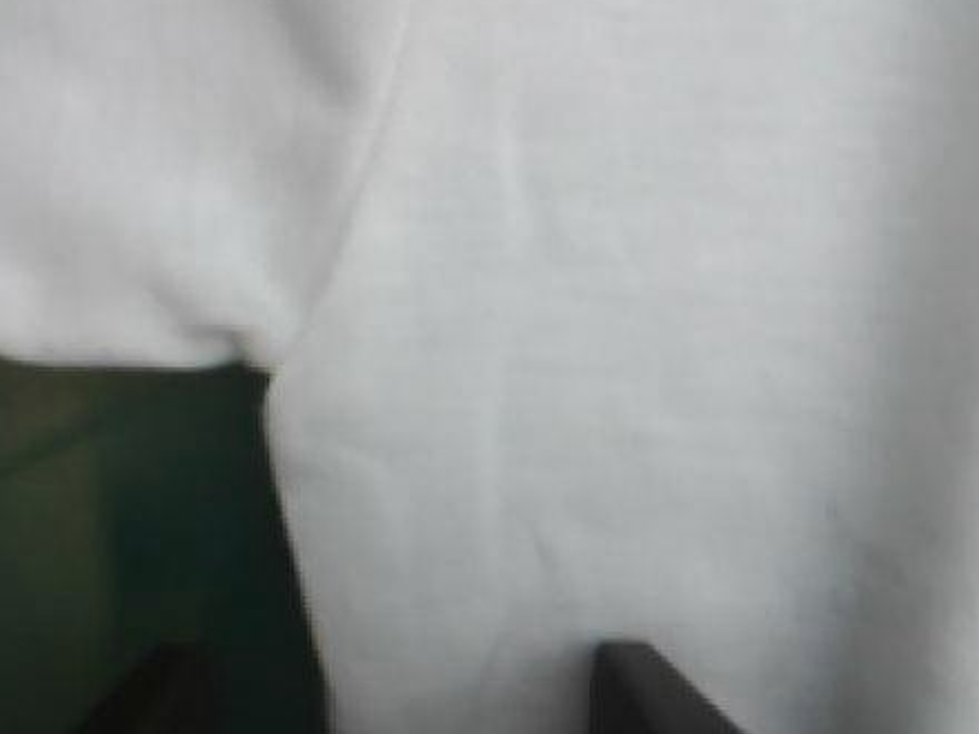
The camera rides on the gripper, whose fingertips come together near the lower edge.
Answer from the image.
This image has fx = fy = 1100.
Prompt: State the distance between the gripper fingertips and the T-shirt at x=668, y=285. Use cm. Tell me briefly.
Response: Straight-line range from the fingertips to the T-shirt: 5.3 centimetres.

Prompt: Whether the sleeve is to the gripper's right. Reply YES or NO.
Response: NO

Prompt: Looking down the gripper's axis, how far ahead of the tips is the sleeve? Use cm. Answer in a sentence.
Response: Counting only the direction the gripper points, the sleeve is ahead of the jaw tips by 1.5 centimetres.

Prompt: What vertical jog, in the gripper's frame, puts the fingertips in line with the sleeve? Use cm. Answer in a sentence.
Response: The vertical component of the sleeve's offset from the gripper axis, in the wrist image, is 5.8 centimetres up.

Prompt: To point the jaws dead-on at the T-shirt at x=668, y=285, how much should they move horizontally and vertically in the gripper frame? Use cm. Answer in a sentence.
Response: In the end effector's frame, pointing the fingers straight at the T-shirt at x=668, y=285 calls for a shift of 2.5 centimetres right and 4.6 centimetres up.

